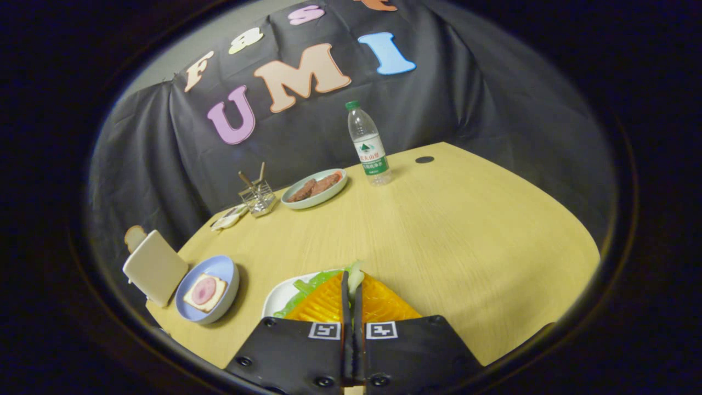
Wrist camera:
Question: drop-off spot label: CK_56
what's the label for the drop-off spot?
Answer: CK_56

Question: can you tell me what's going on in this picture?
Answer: a gripper with orange fingers is over a light wooden table set with dishes of food, a bottle and a glass holder, with colorful letters on a dark cloth behind.

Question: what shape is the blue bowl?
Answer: it's round.

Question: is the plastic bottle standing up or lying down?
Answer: standing upright

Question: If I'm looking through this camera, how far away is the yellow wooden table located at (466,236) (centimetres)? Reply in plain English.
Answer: From the viewpoint of this photo, the yellow wooden table located at (466,236) is 21.4 cm away.

